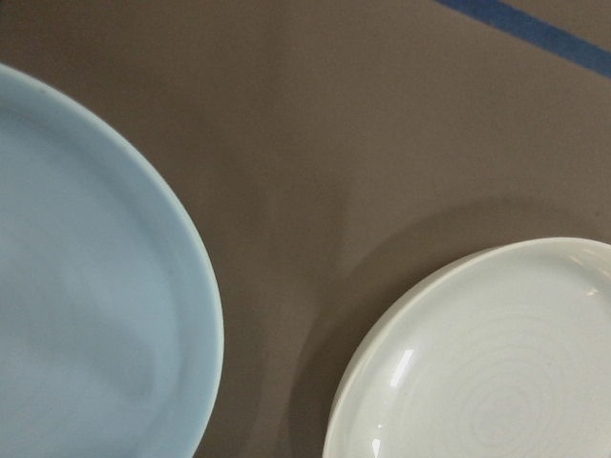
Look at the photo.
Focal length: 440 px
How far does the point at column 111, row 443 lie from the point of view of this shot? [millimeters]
Close to 168 mm.
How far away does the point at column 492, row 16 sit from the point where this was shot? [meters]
Close to 0.165 m.
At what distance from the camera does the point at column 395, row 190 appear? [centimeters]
Somewhere near 17.3 cm.
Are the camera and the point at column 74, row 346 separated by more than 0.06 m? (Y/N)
Y
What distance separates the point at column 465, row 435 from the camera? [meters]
0.204 m or so.
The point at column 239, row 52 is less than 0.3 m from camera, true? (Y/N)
Y
